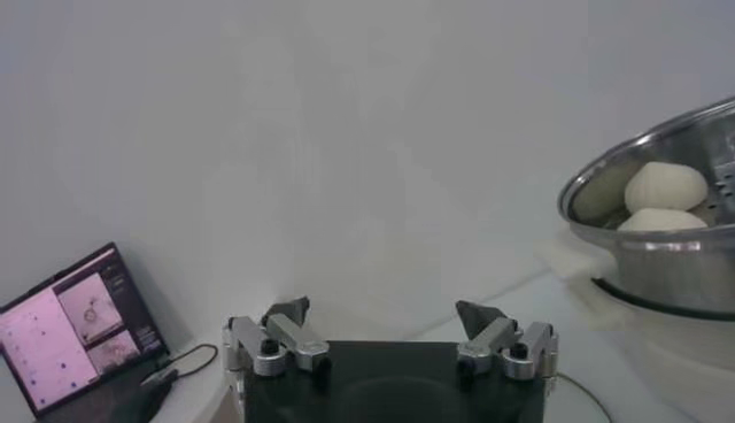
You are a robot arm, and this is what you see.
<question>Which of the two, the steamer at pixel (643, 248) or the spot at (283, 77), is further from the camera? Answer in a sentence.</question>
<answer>In this photo, of the steamer at pixel (643, 248) and the spot at (283, 77), the more distant one is the spot at (283, 77).</answer>
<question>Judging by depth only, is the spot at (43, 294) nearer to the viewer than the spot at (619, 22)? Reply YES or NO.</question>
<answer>NO</answer>
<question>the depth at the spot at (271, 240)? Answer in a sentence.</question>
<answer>Measured from the camera, the spot at (271, 240) is 73.6 cm away.</answer>
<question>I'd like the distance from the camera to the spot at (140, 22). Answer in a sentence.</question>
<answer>The range from the camera to the spot at (140, 22) is 67.8 cm.</answer>
